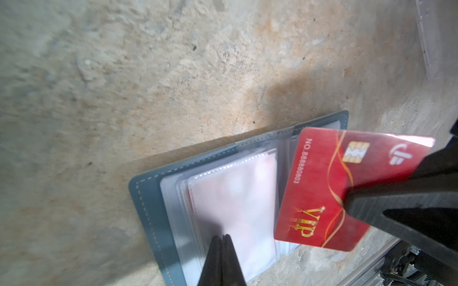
Looking at the image, is the red credit card @ (342,160) situated on the gripper's left or right? -> right
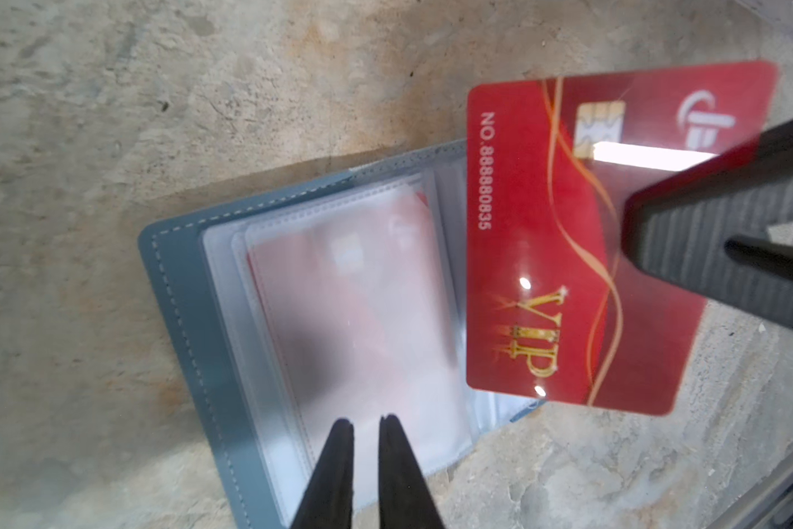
Looking at the image, is the red VIP card @ (583,331) situated on the gripper's left or right? -> right
